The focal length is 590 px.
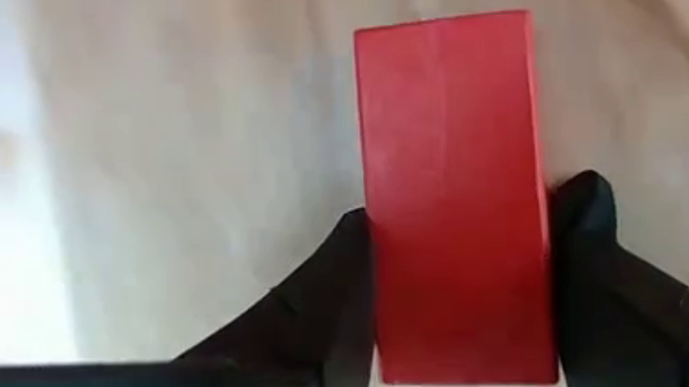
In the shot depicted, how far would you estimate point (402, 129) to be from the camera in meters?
0.090

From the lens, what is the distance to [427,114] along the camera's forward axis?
89 mm

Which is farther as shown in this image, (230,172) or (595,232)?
(230,172)

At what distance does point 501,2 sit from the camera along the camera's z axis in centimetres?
9.6

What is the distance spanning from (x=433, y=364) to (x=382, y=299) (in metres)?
0.013

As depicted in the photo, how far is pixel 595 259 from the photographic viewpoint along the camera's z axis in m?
0.082

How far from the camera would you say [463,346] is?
9.1 centimetres

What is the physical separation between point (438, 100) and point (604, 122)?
0.096 feet

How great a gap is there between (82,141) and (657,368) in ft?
0.363

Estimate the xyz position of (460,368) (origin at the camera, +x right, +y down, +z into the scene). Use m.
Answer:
(0.018, 0.027, 0.092)

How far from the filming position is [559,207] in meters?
0.095

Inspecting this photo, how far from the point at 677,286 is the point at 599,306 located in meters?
0.010

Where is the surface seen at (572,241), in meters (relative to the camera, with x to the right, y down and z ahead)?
(0.036, 0.008, 0.089)

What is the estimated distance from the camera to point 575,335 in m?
0.085

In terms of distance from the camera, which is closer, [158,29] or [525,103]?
[525,103]

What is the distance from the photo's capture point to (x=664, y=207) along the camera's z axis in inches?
3.58

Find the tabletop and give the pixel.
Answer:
(116,94)
